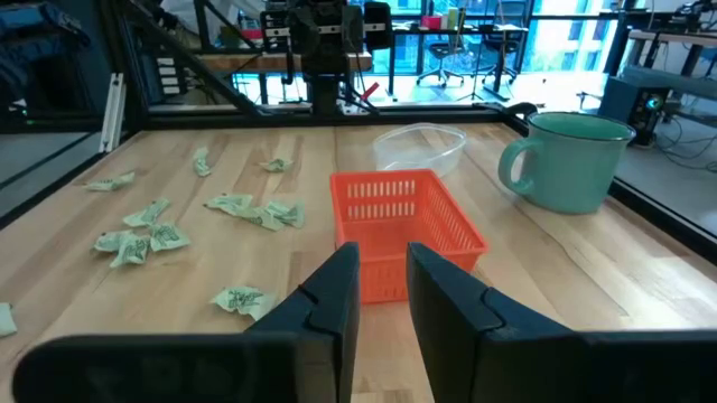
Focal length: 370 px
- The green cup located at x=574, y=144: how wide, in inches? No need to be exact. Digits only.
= 4
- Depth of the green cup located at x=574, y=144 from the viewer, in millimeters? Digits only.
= 385
